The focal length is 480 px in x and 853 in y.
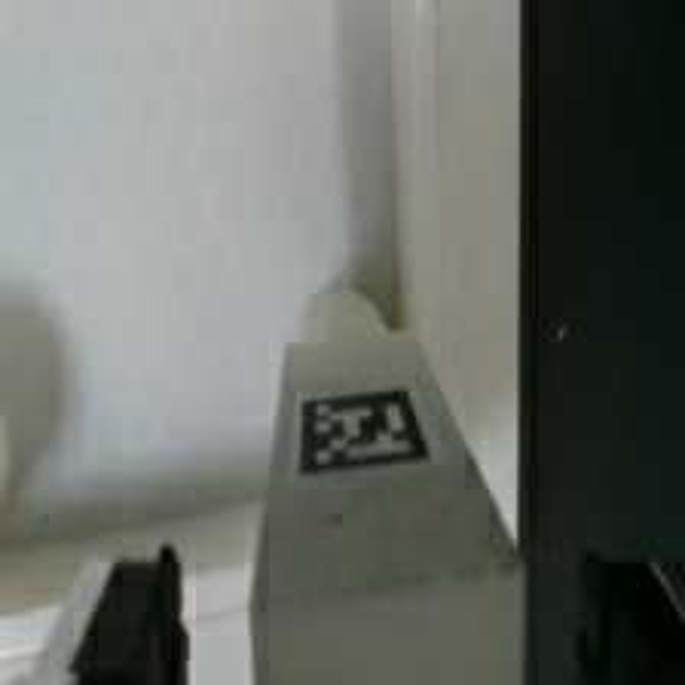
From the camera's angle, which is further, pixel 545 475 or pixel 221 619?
pixel 545 475

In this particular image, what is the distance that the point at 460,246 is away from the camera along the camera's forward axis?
12.3cm

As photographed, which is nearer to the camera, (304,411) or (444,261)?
(304,411)

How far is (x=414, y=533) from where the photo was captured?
6.1cm

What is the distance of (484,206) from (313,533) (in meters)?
0.078

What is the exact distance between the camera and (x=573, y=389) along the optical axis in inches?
6.37

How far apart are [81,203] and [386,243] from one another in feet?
0.286

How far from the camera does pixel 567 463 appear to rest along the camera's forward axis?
165 mm

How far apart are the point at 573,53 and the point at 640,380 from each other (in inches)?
2.62

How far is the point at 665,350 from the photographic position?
16.4 cm

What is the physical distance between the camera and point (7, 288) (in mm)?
135

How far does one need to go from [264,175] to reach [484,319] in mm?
66

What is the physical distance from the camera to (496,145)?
4.73 inches

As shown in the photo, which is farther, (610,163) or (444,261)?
(610,163)

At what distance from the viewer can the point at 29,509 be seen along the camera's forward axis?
0.143 m

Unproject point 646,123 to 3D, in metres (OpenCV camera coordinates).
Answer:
(0.095, -0.038, 0.154)

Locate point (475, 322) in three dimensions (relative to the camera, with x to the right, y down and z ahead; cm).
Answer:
(3.3, -0.2, 12.5)

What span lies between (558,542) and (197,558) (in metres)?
0.119

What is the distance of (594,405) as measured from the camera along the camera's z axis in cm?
16.3

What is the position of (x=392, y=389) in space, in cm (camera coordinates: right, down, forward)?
(0.9, 0.6, 9.2)

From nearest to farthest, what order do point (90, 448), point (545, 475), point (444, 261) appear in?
1. point (444, 261)
2. point (90, 448)
3. point (545, 475)

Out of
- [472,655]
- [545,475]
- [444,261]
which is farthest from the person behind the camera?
[545,475]

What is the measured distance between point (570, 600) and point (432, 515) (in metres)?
0.133
